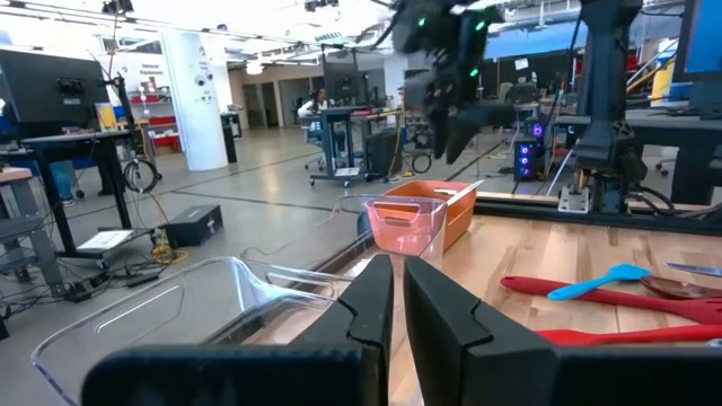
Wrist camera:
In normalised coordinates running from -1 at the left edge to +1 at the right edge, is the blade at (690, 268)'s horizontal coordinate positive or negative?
positive
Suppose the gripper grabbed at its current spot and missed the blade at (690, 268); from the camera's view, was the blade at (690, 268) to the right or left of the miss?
right
